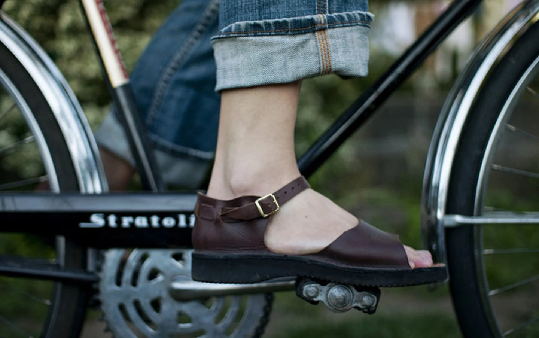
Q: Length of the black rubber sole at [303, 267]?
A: Roughly 0.267 m
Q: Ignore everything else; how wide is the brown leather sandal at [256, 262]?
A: Roughly 0.104 m
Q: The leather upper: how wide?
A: Roughly 0.081 m
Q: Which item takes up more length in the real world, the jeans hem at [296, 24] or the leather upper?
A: The leather upper
